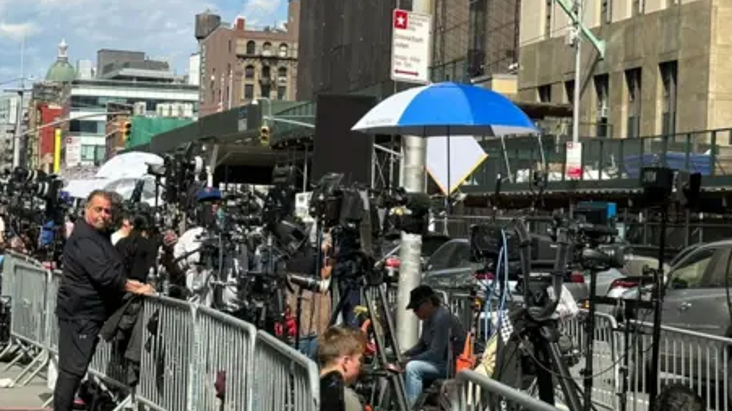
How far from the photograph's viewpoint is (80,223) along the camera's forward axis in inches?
413

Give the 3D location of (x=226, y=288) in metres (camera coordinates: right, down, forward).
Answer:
(-1.22, 0.72, 12.42)

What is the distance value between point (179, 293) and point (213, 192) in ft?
6.55

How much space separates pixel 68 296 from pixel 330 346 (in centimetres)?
396

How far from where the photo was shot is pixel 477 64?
5267 centimetres

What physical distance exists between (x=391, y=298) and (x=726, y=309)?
339 centimetres

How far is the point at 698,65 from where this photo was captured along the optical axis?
125 ft

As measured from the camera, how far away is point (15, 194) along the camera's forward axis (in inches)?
1104

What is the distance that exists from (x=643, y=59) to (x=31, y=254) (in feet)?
81.0

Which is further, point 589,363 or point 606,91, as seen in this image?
point 606,91

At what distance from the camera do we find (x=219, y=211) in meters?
13.2

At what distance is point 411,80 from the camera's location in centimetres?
1234

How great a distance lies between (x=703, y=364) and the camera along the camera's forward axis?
33.6 feet

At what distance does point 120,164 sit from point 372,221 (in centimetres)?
1486

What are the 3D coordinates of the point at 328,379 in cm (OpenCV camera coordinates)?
(-17, 81, 662)

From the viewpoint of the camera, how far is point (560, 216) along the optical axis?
29.0ft

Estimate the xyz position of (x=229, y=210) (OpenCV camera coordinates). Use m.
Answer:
(-1.24, 0.04, 12.91)

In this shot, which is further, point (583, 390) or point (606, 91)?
point (606, 91)

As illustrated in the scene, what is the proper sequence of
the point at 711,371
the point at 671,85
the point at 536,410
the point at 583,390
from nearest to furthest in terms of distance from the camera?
the point at 536,410, the point at 583,390, the point at 711,371, the point at 671,85

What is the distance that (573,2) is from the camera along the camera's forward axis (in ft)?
128

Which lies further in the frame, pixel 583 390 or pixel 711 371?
pixel 711 371

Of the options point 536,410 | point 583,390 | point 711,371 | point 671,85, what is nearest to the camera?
point 536,410

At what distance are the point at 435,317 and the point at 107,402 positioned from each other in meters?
2.72
